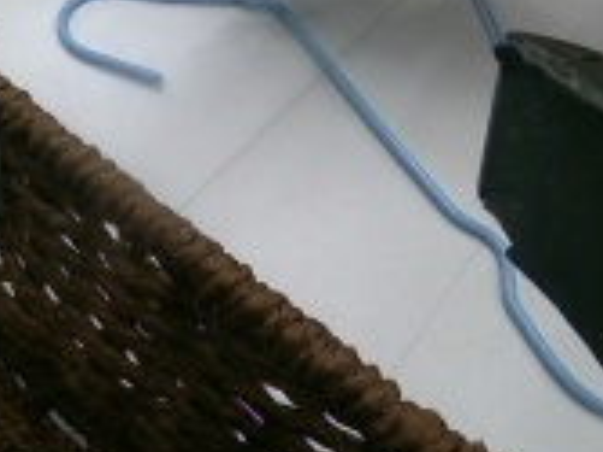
The distance between the lens and the surface at x=229, y=381 is 15.4 centimeters.
Relative to the camera, the surface at x=204, y=446 sits at a depth of 17.5 centimeters.
Between the surface at x=139, y=106 and the surface at x=438, y=41, the distance is 14.3 centimeters.
In the depth comparison of the surface at x=438, y=41 and the surface at x=23, y=215, the closer one is the surface at x=23, y=215.
The distance from the camera to the surface at x=139, y=106 is 30.5 centimeters.
Comparing how far the surface at x=12, y=273 and the surface at x=319, y=283 are from the camera, the farther is the surface at x=319, y=283.
